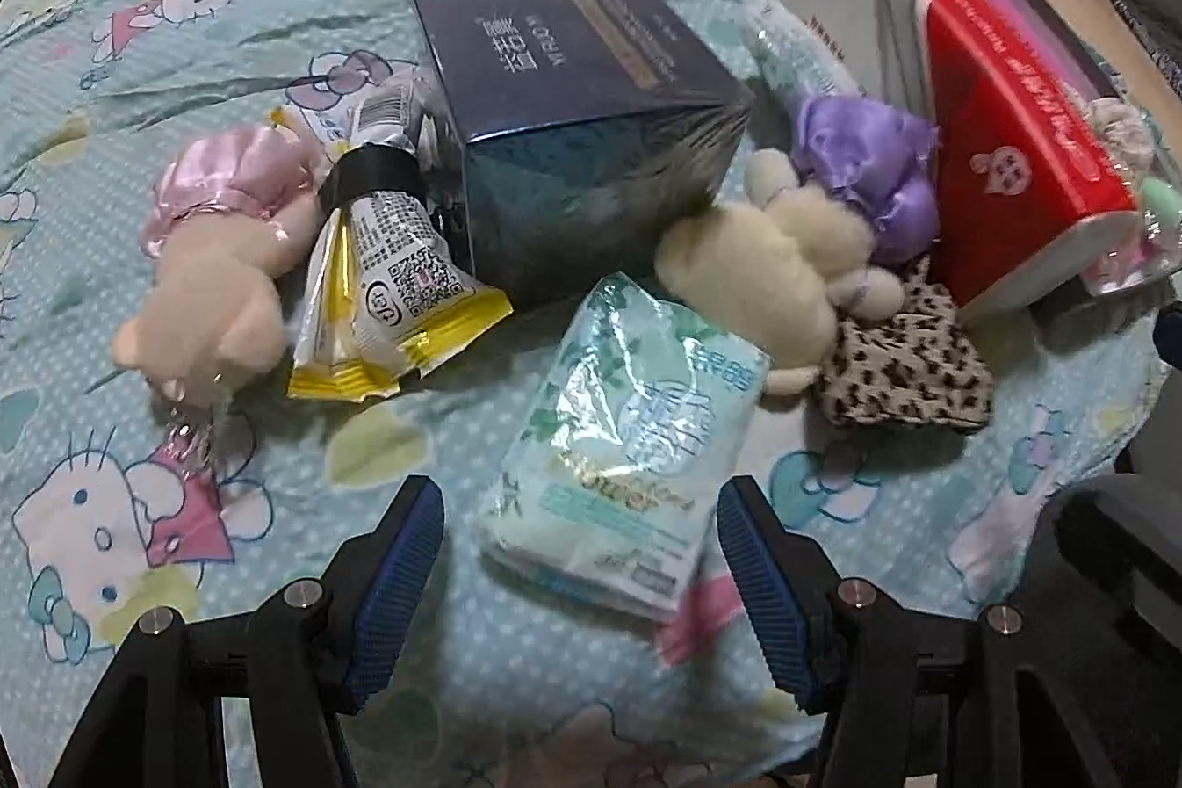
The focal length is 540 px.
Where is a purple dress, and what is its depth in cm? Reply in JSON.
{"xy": [868, 160], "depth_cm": 13.7}
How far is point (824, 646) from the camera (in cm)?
6.7
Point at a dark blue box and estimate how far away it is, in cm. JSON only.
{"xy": [582, 128], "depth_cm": 10.8}
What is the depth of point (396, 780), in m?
0.111
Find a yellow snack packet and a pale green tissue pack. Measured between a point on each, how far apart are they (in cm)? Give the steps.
Yellow snack packet: at (389, 295), depth ≈ 13.0 cm
Pale green tissue pack: at (635, 436), depth ≈ 12.6 cm
Gap across the image ≈ 7.0 cm
Depth gap = 13.0 - 12.6 = 0.4 cm
Straight-line distance = √(gap across the image² + depth gap²) = √(7.0² + 0.4²) = 7.0 cm
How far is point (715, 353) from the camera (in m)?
0.136
